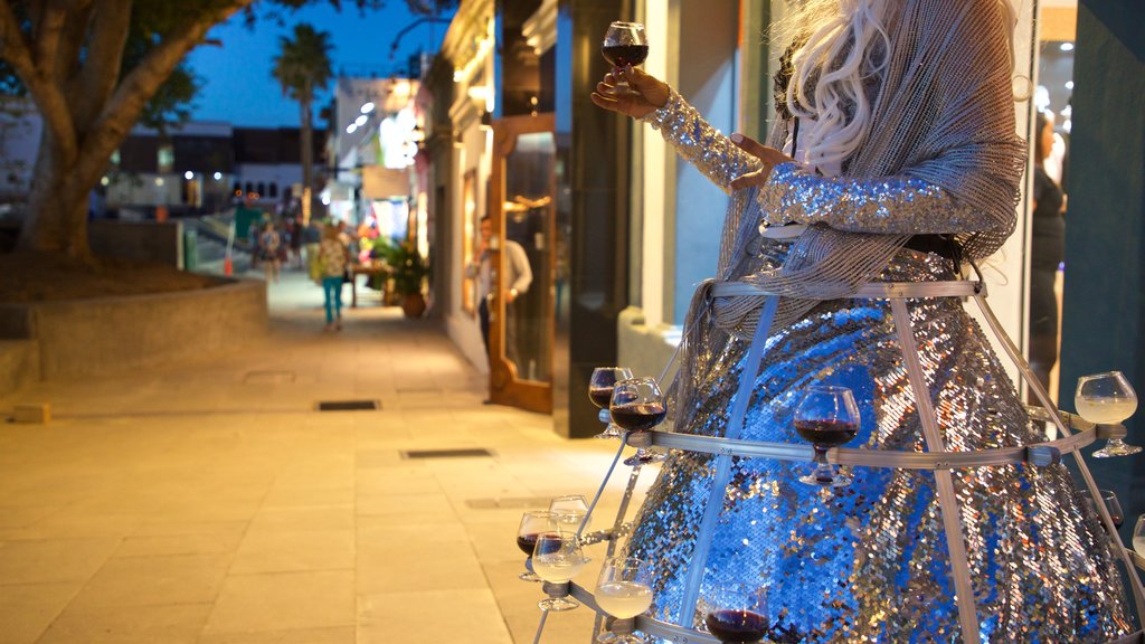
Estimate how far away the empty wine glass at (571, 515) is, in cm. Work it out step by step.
Opposite edges: (548, 508), (589, 508)
Real size ≈ 9.7 cm
Size in pixels = 589 − 548 = 41 px
Focal length ≈ 1160 px
Depth = focal length × real size / size in pixels = 1160 × 9.7 / 41 = 274.4 cm
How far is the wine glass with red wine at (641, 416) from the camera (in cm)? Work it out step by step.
Opposite edges: (634, 378), (634, 464)
Real size ≈ 16.3 cm
Size in pixels = 464 − 378 = 86 px
Depth = focal length × real size / size in pixels = 1160 × 16.3 / 86 = 219.9 cm
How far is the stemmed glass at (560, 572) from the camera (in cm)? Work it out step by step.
Opposite edges: (559, 532), (559, 611)
Real size ≈ 16.3 cm
Size in pixels = 611 − 532 = 79 px
Depth = focal length × real size / size in pixels = 1160 × 16.3 / 79 = 239.3 cm
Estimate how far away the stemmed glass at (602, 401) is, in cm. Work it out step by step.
Opposite edges: (613, 366), (599, 437)
Real size ≈ 16.6 cm
Size in pixels = √((613 − 599)² + (437 − 366)²) = 72 px
Depth = focal length × real size / size in pixels = 1160 × 16.6 / 72 = 267.4 cm
